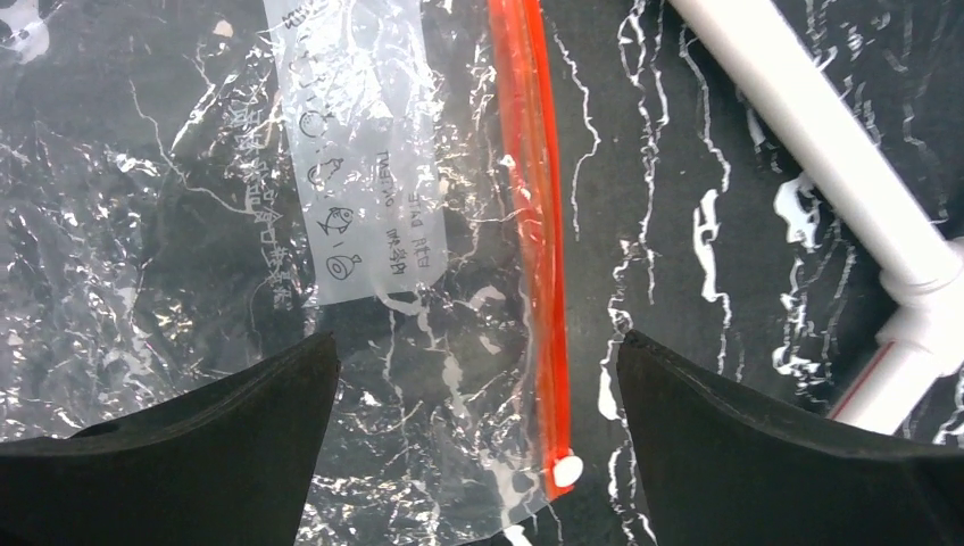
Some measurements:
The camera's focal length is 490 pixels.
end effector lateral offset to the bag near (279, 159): 7.0 centimetres to the left
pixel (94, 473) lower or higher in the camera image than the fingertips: lower
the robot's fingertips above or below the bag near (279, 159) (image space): below
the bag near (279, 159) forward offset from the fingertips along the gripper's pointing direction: 6.5 centimetres
